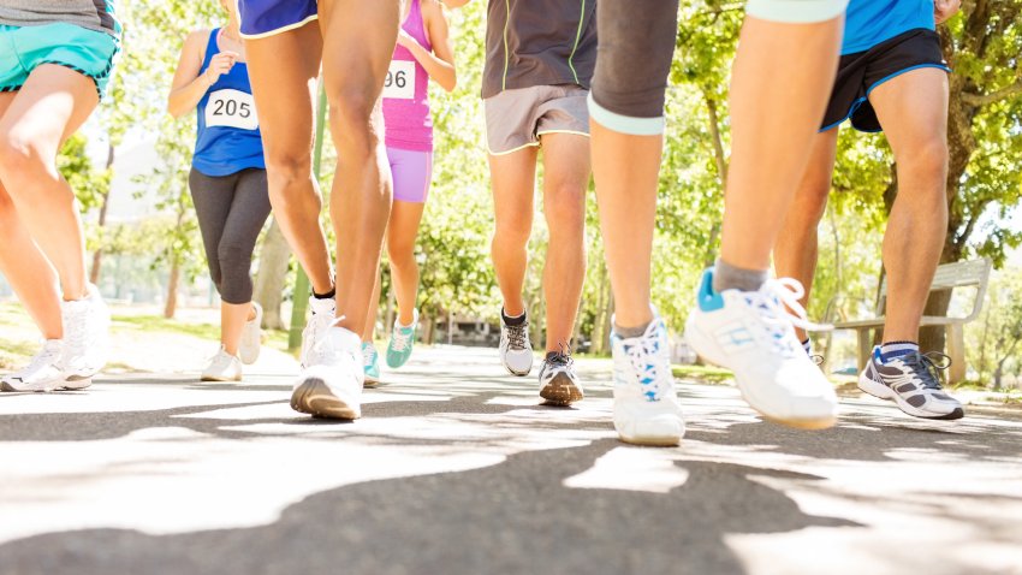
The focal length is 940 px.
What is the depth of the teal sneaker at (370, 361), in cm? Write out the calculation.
Opposite edges: (371, 342), (372, 386)
Real span parallel to the image plane ≈ 24.2 cm
Apparent span = √((372 - 371)² + (386 - 342)²) = 44 px
Distance = focal length × real span / apparent span = 940 × 24.2 / 44 = 517.0 cm
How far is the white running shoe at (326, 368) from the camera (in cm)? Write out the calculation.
Opposite edges: (337, 317), (338, 419)
Real span parallel to the image plane ≈ 28.6 cm
Apparent span = √((338 - 337)² + (419 - 317)²) = 102 px
Distance = focal length × real span / apparent span = 940 × 28.6 / 102 = 263.6 cm
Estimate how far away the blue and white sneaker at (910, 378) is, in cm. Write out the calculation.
Opposite edges: (867, 361), (963, 410)
Real span parallel to the image plane ≈ 39.0 cm
Apparent span = √((963 - 867)² + (410 - 361)²) = 108 px
Distance = focal length × real span / apparent span = 940 × 39.0 / 108 = 339.4 cm
